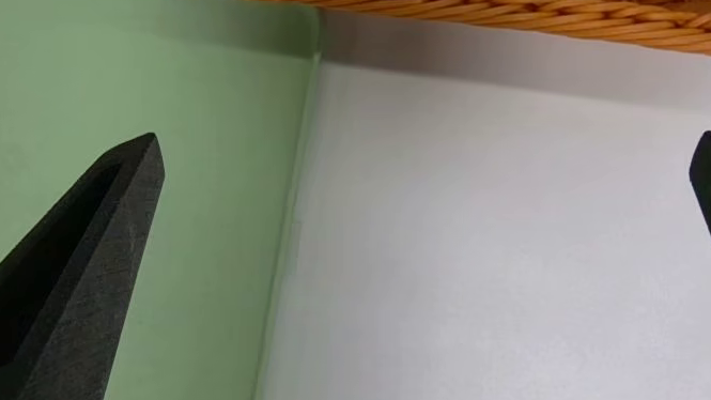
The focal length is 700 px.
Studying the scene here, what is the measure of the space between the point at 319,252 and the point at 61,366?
28.5 cm

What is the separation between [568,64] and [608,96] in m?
0.026

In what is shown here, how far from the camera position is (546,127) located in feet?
1.151

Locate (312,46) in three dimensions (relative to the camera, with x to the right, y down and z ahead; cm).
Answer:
(-2.3, -8.1, 36.7)

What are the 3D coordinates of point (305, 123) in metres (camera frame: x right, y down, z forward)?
(-0.026, -0.040, 0.366)

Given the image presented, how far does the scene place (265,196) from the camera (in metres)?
0.368

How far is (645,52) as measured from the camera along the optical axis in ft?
1.134

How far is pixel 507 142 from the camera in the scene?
0.353 metres

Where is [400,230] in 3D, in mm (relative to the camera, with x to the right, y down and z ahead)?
(23, 16, 359)

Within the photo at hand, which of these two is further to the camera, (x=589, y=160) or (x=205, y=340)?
(x=205, y=340)

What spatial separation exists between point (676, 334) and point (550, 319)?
0.061 metres

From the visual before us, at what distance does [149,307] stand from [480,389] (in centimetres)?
18.0

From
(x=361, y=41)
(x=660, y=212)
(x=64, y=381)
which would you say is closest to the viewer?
(x=64, y=381)

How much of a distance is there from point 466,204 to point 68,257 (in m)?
0.280

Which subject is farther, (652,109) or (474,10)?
(652,109)

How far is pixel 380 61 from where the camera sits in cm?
36.4

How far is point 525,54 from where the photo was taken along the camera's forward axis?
0.354 meters

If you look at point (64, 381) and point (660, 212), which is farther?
point (660, 212)

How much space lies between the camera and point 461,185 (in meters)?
0.356

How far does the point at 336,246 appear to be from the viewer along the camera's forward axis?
14.32 inches

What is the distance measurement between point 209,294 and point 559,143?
19.8cm

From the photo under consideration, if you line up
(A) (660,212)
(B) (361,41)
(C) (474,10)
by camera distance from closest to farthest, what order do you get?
1. (C) (474,10)
2. (A) (660,212)
3. (B) (361,41)

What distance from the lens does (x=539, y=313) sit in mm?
348
